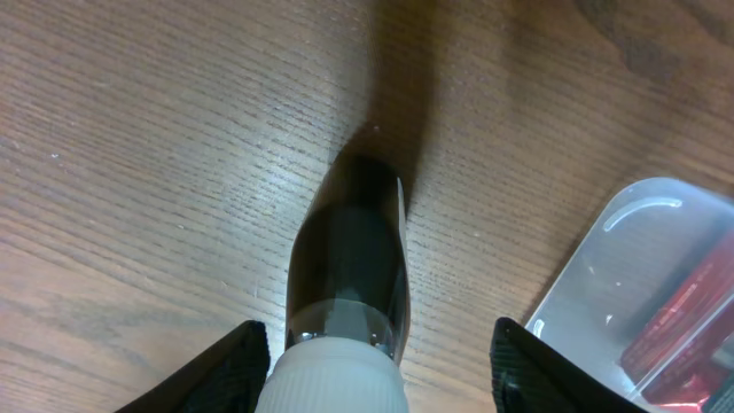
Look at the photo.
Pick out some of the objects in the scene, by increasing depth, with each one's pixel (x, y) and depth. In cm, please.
dark bottle with white cap: [348, 302], 8.2 cm
clear plastic container: [643, 305], 17.7 cm

